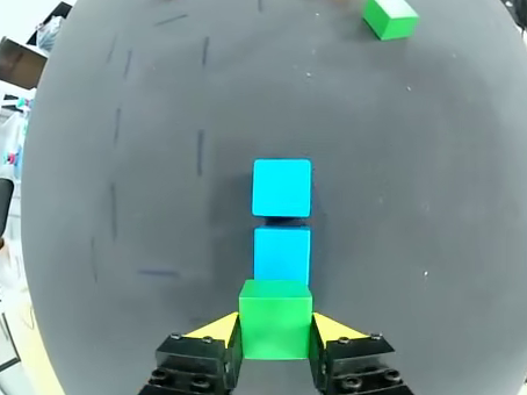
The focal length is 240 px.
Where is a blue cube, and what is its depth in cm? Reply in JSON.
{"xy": [282, 180], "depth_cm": 12.5}
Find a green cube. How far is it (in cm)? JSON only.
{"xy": [275, 308], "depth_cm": 9.5}
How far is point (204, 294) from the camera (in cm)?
16.4
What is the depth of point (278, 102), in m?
0.152
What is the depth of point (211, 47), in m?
0.155
